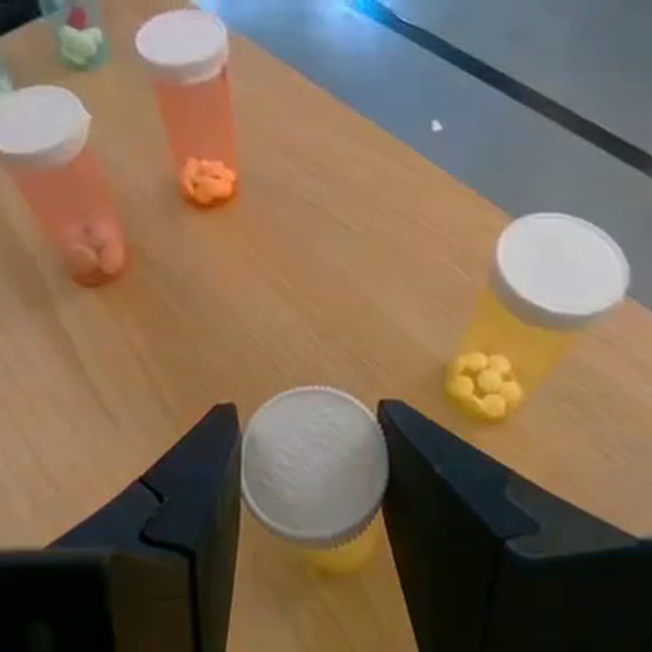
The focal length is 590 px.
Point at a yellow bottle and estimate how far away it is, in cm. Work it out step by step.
Location: (312, 475)
Endpoints: (303, 553), (324, 386)
Apparent span = √((324 − 303)² + (553 − 386)²) = 168 px
Real span ≈ 2.8 cm
Depth = focal length × real span / apparent span = 590 × 2.8 / 168 = 9.8 cm
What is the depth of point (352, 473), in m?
0.098
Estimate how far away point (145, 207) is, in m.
0.219
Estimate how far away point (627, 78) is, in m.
1.770
